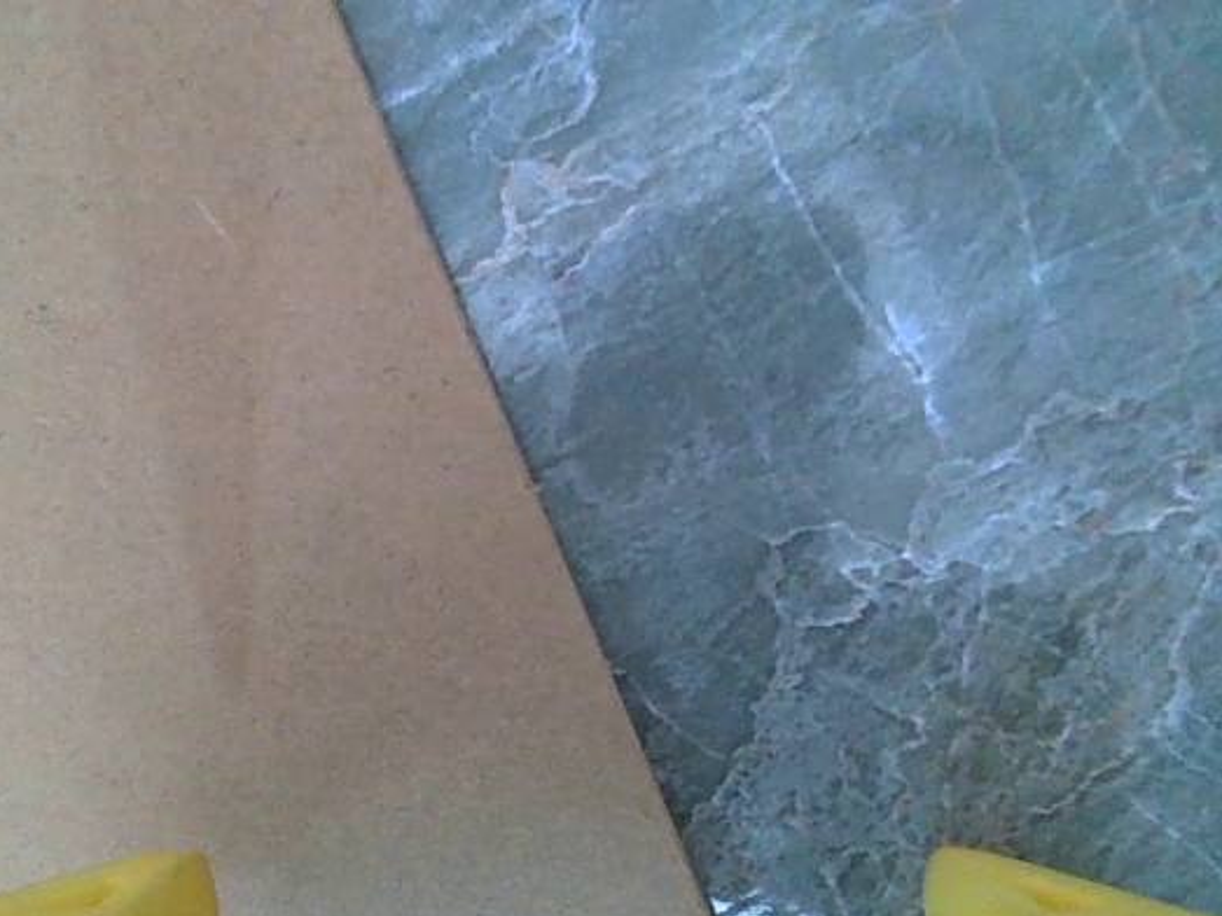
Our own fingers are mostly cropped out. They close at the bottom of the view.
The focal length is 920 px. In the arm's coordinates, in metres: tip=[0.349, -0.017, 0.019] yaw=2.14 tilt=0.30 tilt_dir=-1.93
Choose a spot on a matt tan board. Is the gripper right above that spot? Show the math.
Matt tan board: pixel (181, 550)
Going straight down, the gripper lands at: (571, 876)
Gap right in the picture ≈ -0.039 m
Gap up in the picture ≈ 0.035 m
Picture right, in the arm's axes = (cos(yaw), sin(yaw)) = (cos(2.14), sin(2.14)) = (-0.539, 0.842)
Picture up, in the arm's axes = (-sin(yaw), cos(yaw)) = (-0.842, -0.539)
Move = gap right × picture right + gap up × picture up = -0.039 × (-0.539, 0.842) + 0.035 × (-0.842, -0.539) = (-0.008, -0.052) m
Target = tip + move = (0.349, -0.017) + (-0.008, -0.052) = (0.341, -0.069) m
Length of the move = √((-0.008)² + (-0.052)²) = 0.053 m
Lined up (within 0.02 m)? 0.053 ≥ 0.02, so no
